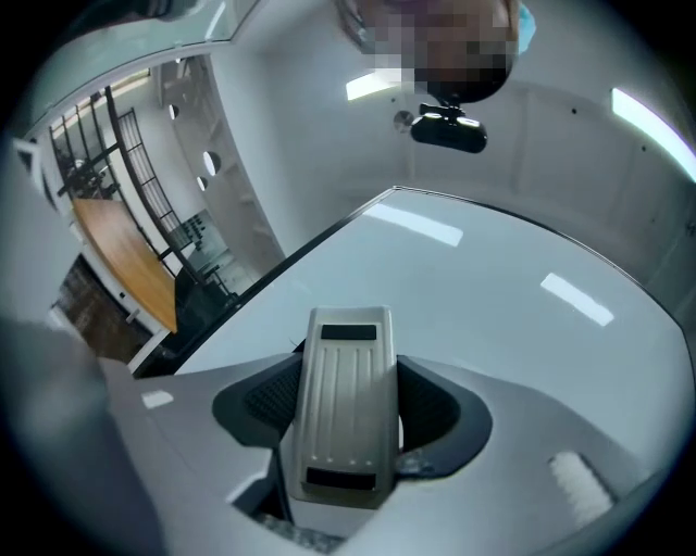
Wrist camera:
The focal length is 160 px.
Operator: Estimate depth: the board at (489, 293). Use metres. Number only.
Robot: 0.140
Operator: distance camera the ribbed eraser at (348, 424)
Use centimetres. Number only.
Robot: 6.2
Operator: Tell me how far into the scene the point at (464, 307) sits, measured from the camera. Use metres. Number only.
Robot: 0.136
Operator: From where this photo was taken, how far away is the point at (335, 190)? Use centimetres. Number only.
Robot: 255.5
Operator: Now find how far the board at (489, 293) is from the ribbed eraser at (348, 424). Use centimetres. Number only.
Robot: 17.4
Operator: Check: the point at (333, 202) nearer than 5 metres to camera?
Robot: Yes
